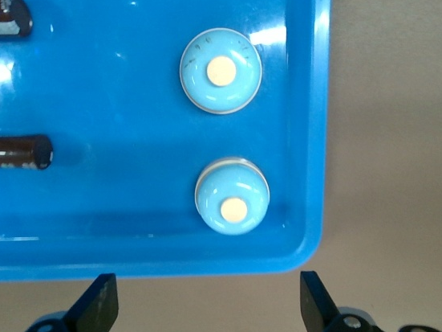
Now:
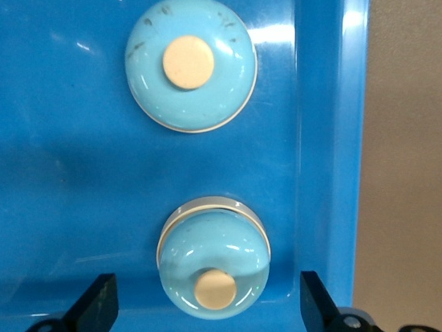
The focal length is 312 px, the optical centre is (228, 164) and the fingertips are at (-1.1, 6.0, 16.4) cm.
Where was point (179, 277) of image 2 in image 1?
[211, 202]
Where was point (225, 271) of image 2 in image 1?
[240, 198]
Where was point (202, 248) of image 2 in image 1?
[225, 185]
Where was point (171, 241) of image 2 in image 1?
[206, 181]
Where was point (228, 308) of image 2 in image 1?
[241, 222]
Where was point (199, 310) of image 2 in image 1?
[222, 224]
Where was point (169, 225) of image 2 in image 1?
[205, 173]
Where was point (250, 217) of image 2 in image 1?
[256, 169]
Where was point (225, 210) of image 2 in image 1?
[240, 164]
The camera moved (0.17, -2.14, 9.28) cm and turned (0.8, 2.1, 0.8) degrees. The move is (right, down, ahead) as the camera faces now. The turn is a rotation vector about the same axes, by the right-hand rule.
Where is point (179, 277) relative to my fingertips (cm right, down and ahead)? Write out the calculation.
Same point in image 1: (211, 202)
Lens distortion: small
With the camera's turn undone = (211, 202) rotated by (-0.8, -2.1, -0.8) degrees = (200, 207)
Parallax in y = 207 - 277 = -70 px
Pixels from centre = 207 - 164 = 43 px
Depth = (focal length × move down - pixels from centre × move ahead) / parallax = (312 × (-2.14) - 43 × 9.28) / (-70) = (-667.68 - 399.04) / (-70) = -1066.72 / (-70) = 15.2 cm
Right of the camera = (x - centre x) × depth / focal length = (179 - 228) × 15.2 / 312 = -2.4 cm
Down from the camera = (y - centre y) × depth / focal length = (277 - 164) × 15.2 / 312 = 5.5 cm
From the fingertips = (right, down, depth) - fingertips = (-2.4, 5.5, 15.2) - (-1.1, 6.0, 16.4) = (-1.3, -0.5, -1.2) cm
Is that point where the fingertips would close? yes
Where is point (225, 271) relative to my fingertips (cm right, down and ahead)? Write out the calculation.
Same point in image 1: (240, 198)
Lens distortion: small
With the camera's turn undone = (240, 198) rotated by (-0.8, -2.1, -0.8) degrees = (229, 202)
Parallax in y = 202 - 271 = -69 px
Pixels from centre = 202 - 164 = 38 px
Depth = (focal length × move down - pixels from centre × move ahead) / parallax = (312 × (-2.14) - 38 × 9.28) / (-69) = (-667.68 - 352.64) / (-69) = -1020.32 / (-69) = 14.8 cm
Right of the camera = (x - centre x) × depth / focal length = (225 - 228) × 14.8 / 312 = -0.1 cm
Down from the camera = (y - centre y) × depth / focal length = (271 - 164) × 14.8 / 312 = 5.1 cm
From the fingertips = (right, down, depth) - fingertips = (-0.1, 5.1, 14.8) - (-1.1, 6.0, 16.4) = (1.0, -0.9, -1.6) cm
Is that point where the fingertips would close? maybe
